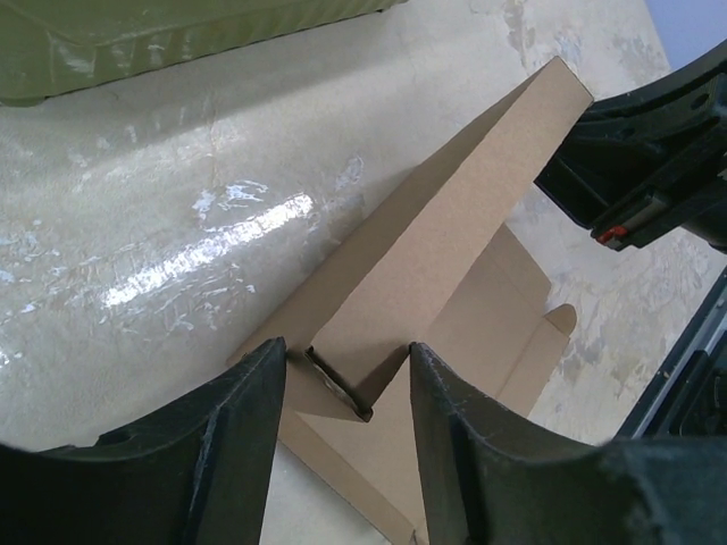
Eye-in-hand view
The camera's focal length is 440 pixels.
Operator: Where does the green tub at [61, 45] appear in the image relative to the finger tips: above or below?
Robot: Above
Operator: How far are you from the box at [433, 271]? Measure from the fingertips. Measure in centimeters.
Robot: 4.3cm
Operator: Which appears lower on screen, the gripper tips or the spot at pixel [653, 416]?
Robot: The spot at pixel [653, 416]
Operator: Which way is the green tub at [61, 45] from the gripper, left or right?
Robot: Left
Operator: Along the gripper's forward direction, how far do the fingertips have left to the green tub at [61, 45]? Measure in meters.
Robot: 0.094m
